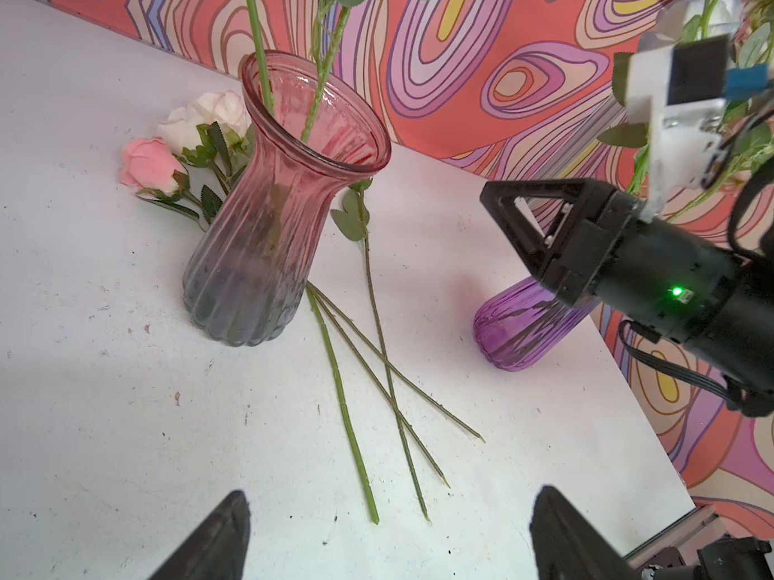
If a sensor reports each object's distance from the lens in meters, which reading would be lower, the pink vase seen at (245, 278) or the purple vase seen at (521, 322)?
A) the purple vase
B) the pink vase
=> B
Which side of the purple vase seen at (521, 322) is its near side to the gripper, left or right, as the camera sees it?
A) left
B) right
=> A
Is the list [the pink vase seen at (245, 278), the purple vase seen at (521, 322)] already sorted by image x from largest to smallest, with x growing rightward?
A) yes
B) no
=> B
